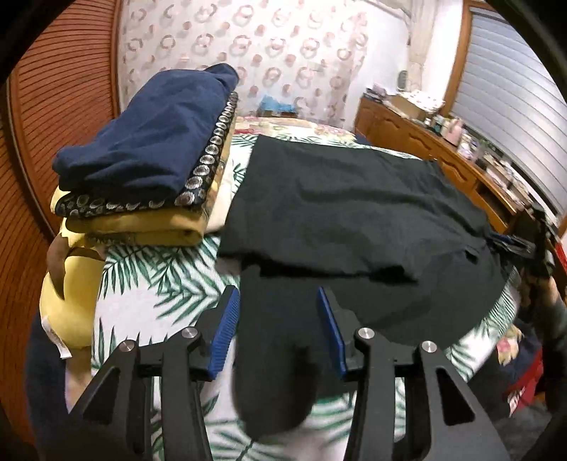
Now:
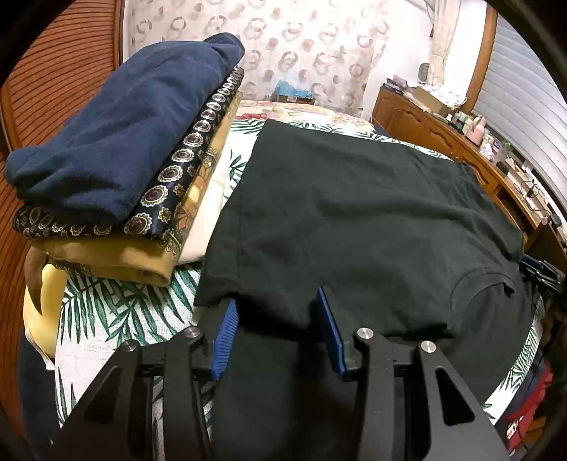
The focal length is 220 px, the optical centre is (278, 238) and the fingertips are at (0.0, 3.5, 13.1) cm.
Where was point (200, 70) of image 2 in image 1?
[210, 97]
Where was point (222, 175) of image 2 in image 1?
[229, 176]
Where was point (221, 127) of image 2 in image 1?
[226, 141]
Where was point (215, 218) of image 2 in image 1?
[228, 203]
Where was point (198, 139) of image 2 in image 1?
[215, 149]
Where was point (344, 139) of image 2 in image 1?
[321, 148]
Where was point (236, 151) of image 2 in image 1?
[236, 160]
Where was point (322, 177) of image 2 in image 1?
[304, 175]
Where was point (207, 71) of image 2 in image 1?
[215, 98]
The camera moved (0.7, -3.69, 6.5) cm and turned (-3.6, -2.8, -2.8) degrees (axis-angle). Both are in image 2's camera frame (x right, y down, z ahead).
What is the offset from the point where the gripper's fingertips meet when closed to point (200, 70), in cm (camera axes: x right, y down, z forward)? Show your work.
Match in image 1: (210, 97)
Lens distortion: too large to triangulate
Depth ≈ 14.0 cm
Right of the camera ≈ -6.8 cm
Down from the camera ≈ -14.6 cm
Offset = (right, down, depth) − fingertips = (-6.8, -14.6, 14.0) − (0.0, 3.5, 13.1) = (-6.8, -18.1, 0.9) cm
Between the fingers? no
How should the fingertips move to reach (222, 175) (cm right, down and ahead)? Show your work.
Match in image 1: (229, 176)
Lens distortion: small
With the camera's turn undone = (229, 176) rotated by (3.6, 2.8, 2.8) degrees = (243, 159)
Parallax in x = 243 − 222 = 21 px
Pixels from centre = 243 − 278 = -35 px
Depth = (focal length × move right − pixels from centre × move ahead) / parallax = (220 × 0.7 − (-35) × 6.5) / 21 = (154 − (-227.5)) / 21 = 381.5 / 21 = 18.2 cm
Right of the camera ≈ -4.9 cm
Down from the camera ≈ -5.5 cm
Offset = (right, down, depth) − fingertips = (-4.9, -5.5, 18.2) − (0.0, 3.5, 13.1) = (-4.9, -9.0, 5.1) cm
Between the fingers? no
